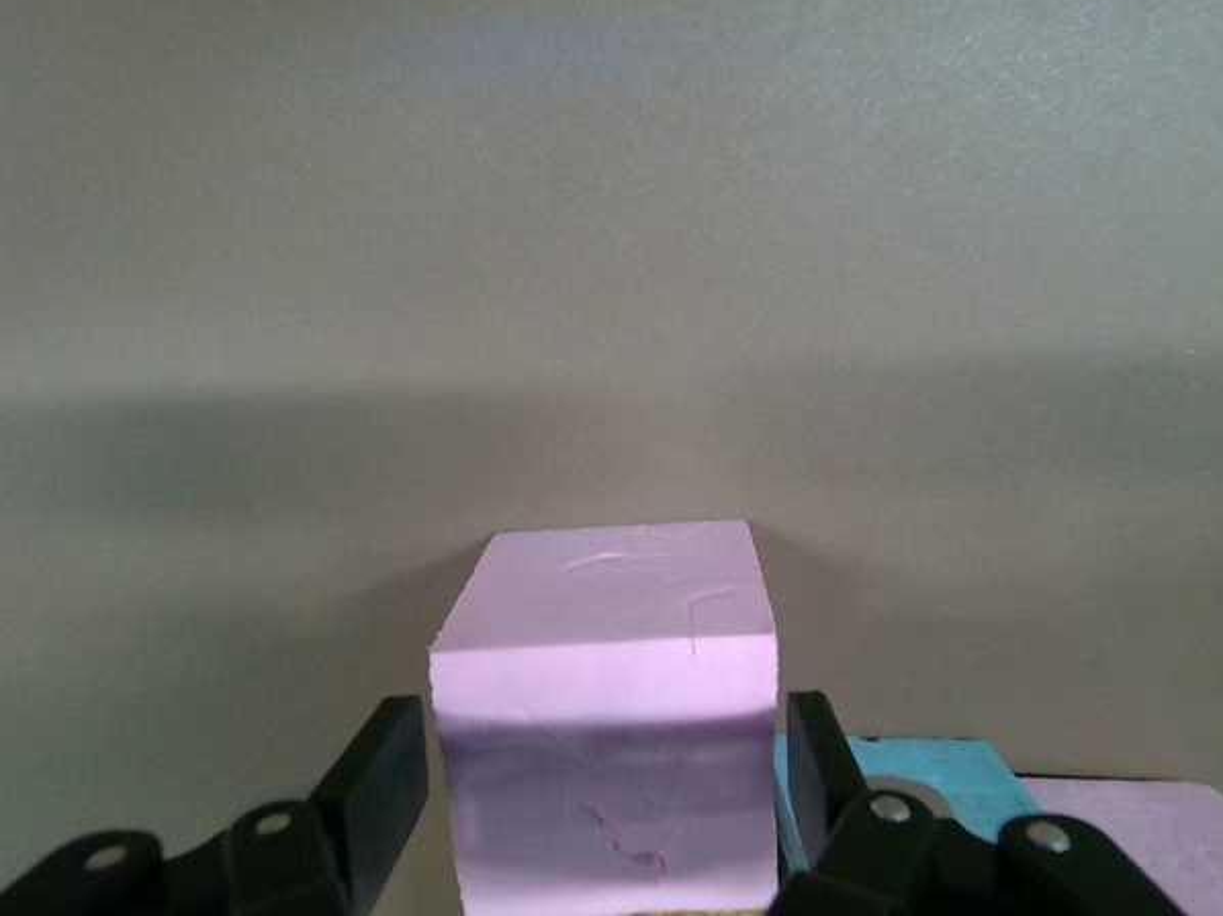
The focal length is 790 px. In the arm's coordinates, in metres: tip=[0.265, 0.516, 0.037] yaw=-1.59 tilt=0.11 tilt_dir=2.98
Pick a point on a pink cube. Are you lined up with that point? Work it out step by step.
Pink cube: at (606, 655)
Going straight down, the gripper lands at: (607, 716)
Offset right in the image ≈ 0.002 m
Offset up in the image ≈ 0.024 m
Image right, in the arm's axes = (cos(yaw), sin(yaw)) = (cos(-1.59), sin(-1.59)) = (-0.019, -1.000)
Image up, in the arm's axes = (-sin(yaw), cos(yaw)) = (1.000, -0.019)
Move = offset right × image right + offset up × image up = 0.002 × (-0.019, -1.000) + 0.024 × (1.000, -0.019) = (0.024, -0.002) m
Goal = tip + move = (0.265, 0.516) + (0.024, -0.002) = (0.289, 0.514) m
Length of the move = √(0.024² + (-0.002)²) = 0.024 m
Lined up (within 0.02 m)? 0.024 ≥ 0.02, so no
